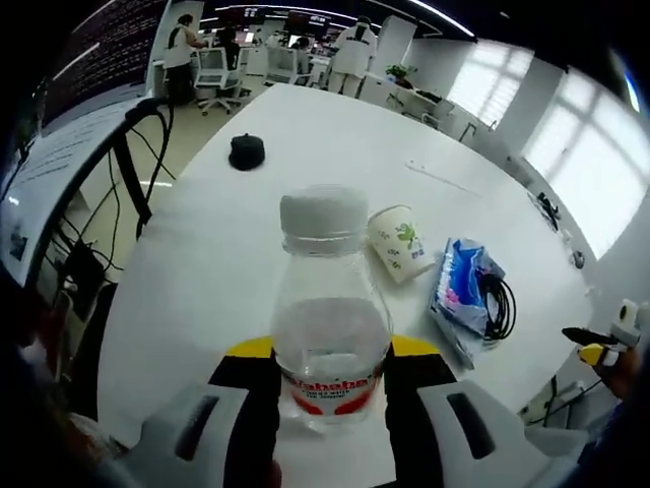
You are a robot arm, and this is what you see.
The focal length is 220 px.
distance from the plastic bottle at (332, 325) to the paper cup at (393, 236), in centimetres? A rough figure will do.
18
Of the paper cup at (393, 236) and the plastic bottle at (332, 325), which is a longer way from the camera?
paper cup
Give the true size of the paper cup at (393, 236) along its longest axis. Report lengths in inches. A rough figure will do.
3
